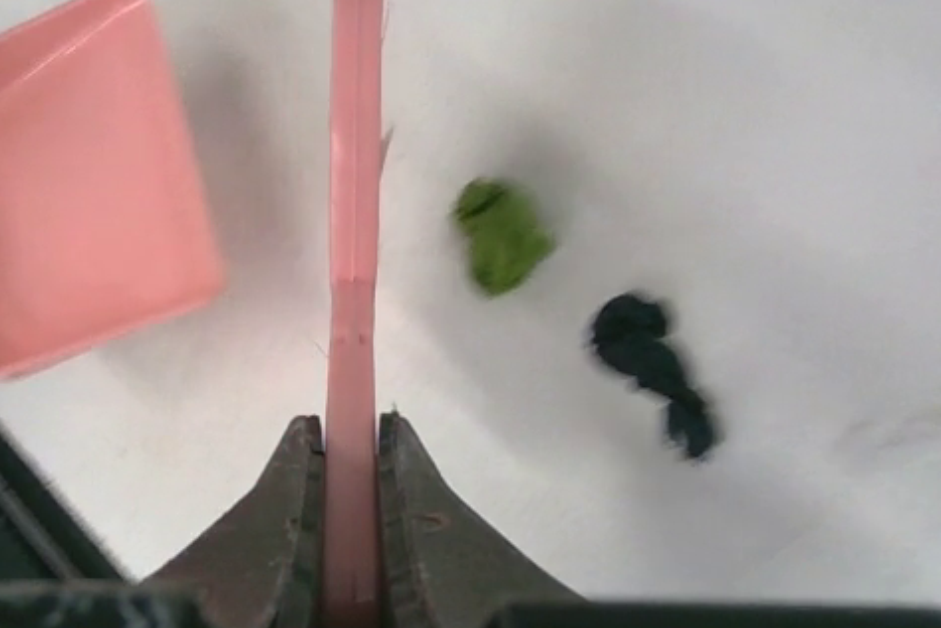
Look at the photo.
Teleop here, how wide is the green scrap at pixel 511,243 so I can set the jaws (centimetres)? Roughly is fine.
Just about 3 centimetres.

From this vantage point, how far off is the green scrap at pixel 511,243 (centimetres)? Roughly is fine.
The camera is 33 centimetres from the green scrap at pixel 511,243.

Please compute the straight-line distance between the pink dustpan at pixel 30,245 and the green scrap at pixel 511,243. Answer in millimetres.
The distance is about 188 millimetres.

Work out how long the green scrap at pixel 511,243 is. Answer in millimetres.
I'd say 45 millimetres.

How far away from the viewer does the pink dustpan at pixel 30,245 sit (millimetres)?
Depth: 336 millimetres.

